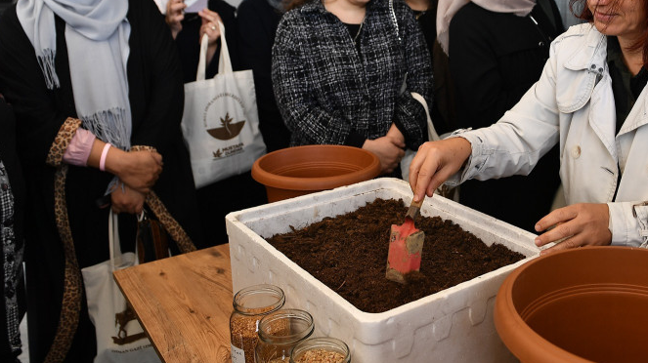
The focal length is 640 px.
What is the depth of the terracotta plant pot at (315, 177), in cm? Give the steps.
Edge pixels: (256, 181), (375, 155)
Actual span ~ 29.1 cm
Span in the image = sqrt((375 - 256)**2 + (181 - 155)**2) = 122 px
Depth = focal length * actual span / span in the image = 640 * 29.1 / 122 = 152.7 cm
